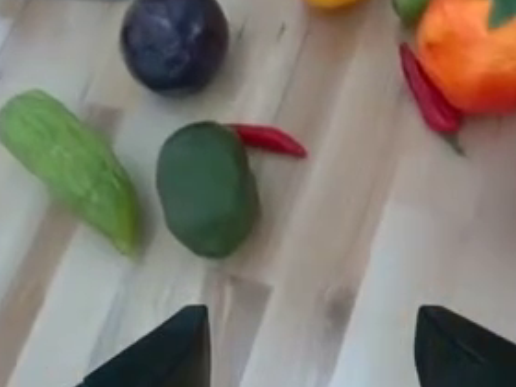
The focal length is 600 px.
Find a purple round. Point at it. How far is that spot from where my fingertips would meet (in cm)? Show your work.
Where the fingertips would meet: at (313, 337), depth ≈ 11.0 cm
Purple round: at (174, 35), depth ≈ 33.6 cm
Ahead = object depth − fingertip depth = 33.6 − 11.0 = 22.6 cm
Right of the fingertips ≈ -5.8 cm
Down from the fingertips ≈ -13.0 cm
Distance = √(ahead² + right² + down²) = √(22.6² + (-5.8)² + (-13.0)²) = 26.7 cm
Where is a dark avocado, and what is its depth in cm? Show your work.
Position in the image: (207, 185)
Opposite edges: (188, 126), (226, 255)
Apparent size = √((226 − 188)² + (255 − 126)²) = 134 px
Physical size ≈ 7.1 cm
Depth = focal length × physical size ÷ apparent size = 600 × 7.1 ÷ 134 = 31.8 cm
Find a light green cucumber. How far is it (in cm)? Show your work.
Position in the image: (69, 166)
Opposite edges: (52, 196), (106, 143)
Apparent size = √((106 − 52)² + (196 − 143)²) = 76 px
Physical size ≈ 4.2 cm
Depth = focal length × physical size ÷ apparent size = 600 × 4.2 ÷ 76 = 33.2 cm
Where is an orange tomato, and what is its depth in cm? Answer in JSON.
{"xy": [505, 28], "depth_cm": 26.6}
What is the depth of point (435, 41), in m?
0.283
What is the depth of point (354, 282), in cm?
30.2
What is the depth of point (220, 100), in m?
0.365
